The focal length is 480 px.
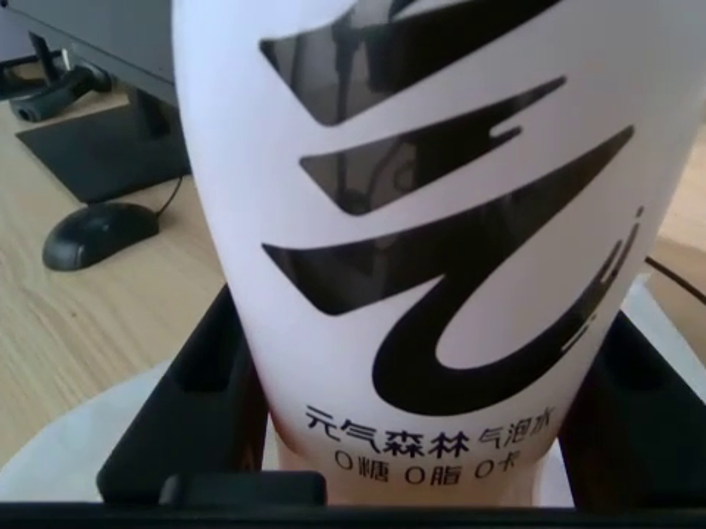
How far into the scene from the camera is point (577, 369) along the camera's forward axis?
7.4cm

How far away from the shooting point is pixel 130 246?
1.269ft

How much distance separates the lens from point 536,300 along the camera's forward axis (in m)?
0.061

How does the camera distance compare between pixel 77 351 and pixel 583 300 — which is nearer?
pixel 583 300

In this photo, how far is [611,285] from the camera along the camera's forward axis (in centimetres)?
6.4

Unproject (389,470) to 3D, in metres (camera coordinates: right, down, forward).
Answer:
(0.006, 0.034, 0.078)

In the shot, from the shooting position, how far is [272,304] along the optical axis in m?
0.067

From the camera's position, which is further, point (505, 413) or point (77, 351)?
point (77, 351)

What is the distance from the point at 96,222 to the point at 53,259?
40 mm

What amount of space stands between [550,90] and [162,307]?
12.74 inches

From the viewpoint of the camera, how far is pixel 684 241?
39.7 cm

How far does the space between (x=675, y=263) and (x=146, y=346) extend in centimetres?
40.0

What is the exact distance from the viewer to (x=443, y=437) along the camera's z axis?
0.238ft

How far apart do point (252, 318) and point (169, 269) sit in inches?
12.43

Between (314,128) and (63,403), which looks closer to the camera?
(314,128)

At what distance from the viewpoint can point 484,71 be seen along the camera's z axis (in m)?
0.046

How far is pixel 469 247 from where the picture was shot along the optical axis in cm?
5.5

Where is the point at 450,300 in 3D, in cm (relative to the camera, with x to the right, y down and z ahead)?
(1.2, 0.5, 5.9)

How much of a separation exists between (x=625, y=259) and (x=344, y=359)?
40 mm

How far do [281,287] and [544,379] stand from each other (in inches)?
1.61

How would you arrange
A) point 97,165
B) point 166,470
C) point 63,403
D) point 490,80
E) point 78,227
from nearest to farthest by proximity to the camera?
point 490,80 → point 166,470 → point 63,403 → point 78,227 → point 97,165

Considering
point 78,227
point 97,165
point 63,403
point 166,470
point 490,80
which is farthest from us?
point 97,165

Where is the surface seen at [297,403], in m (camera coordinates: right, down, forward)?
(-0.009, 0.023, 0.078)
